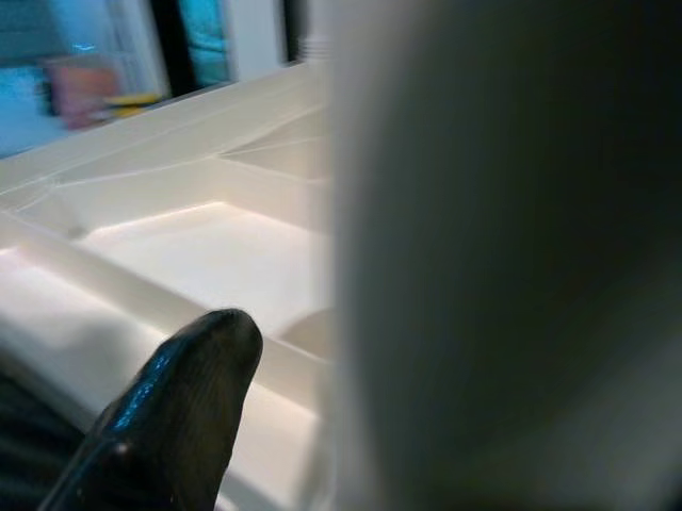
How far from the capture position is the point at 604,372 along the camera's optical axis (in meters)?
0.073

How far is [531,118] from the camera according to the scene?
0.204ft

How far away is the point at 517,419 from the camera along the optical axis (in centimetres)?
7.7

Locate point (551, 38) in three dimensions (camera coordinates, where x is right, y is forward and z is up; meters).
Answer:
(0.029, 0.060, 0.029)

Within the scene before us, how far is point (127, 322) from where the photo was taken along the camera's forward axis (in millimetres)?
207

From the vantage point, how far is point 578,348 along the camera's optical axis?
2.86 inches

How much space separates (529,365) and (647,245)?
0.088 ft

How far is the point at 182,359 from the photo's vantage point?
7.2 centimetres

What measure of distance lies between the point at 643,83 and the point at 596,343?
0.134ft

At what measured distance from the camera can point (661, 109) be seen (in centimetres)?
5.3

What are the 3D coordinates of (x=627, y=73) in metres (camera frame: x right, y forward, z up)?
(0.036, 0.055, 0.022)

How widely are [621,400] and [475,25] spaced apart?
84 millimetres

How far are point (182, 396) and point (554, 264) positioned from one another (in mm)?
61

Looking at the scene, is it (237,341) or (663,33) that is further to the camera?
(237,341)

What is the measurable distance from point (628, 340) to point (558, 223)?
24 mm

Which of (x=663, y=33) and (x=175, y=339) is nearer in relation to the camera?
(x=663, y=33)

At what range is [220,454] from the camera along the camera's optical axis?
0.072 m

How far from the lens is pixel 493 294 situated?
7.3 centimetres

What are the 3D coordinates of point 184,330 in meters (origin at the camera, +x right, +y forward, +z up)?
(-0.030, 0.082, -0.015)
